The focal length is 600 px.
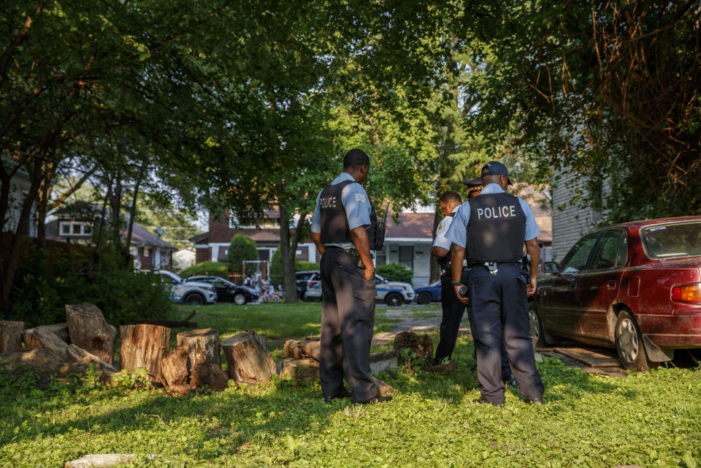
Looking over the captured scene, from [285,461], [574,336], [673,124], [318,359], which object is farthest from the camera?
[673,124]

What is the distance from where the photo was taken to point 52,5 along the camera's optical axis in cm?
757

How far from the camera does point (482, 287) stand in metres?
5.06

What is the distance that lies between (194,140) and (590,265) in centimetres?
684

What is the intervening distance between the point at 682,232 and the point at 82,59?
26.2 feet

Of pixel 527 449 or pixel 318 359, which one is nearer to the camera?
pixel 527 449

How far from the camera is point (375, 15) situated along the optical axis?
32.5 ft

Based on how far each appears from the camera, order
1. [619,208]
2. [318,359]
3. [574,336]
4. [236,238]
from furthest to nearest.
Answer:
[236,238] → [619,208] → [574,336] → [318,359]

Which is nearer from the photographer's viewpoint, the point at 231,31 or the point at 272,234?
the point at 231,31

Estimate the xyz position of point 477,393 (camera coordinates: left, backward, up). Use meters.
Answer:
(-1.15, -5.44, -1.44)

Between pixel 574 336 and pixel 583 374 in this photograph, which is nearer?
pixel 583 374

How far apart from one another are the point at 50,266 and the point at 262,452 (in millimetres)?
9694

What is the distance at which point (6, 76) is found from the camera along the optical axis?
385 inches

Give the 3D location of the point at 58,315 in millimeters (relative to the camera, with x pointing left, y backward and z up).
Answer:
(5538, -11383, -1546)

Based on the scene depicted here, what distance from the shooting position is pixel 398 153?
944 inches

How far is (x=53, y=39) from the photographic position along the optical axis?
800 cm

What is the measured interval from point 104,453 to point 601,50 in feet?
32.6

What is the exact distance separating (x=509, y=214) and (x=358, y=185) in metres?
1.31

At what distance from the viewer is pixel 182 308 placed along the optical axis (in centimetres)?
1989

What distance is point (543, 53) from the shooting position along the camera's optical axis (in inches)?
437

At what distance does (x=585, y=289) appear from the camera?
746 centimetres

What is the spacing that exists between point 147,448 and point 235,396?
1.90 metres

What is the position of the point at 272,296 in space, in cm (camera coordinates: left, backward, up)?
(418, -3191, -332)
